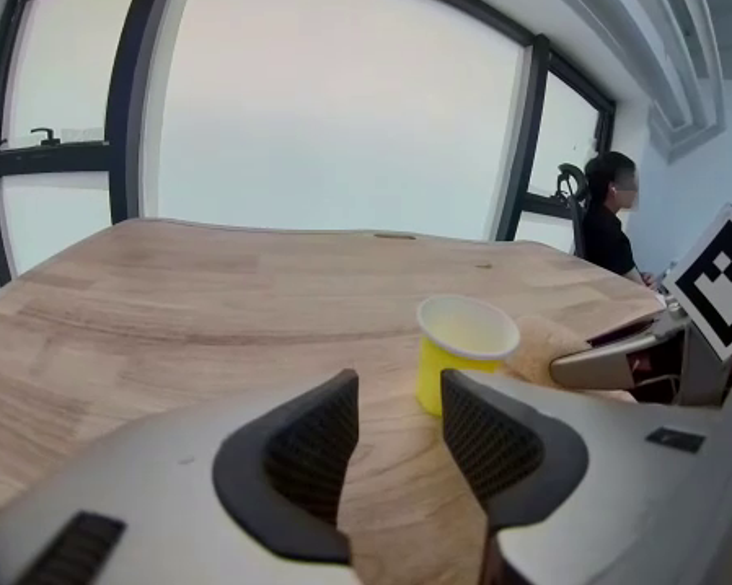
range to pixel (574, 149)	99.5 cm
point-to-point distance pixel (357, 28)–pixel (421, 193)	70.4 cm
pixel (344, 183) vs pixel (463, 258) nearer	Pixel (463, 258)
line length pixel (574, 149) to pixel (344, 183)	141.2 cm
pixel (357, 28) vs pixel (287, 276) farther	Pixel (357, 28)
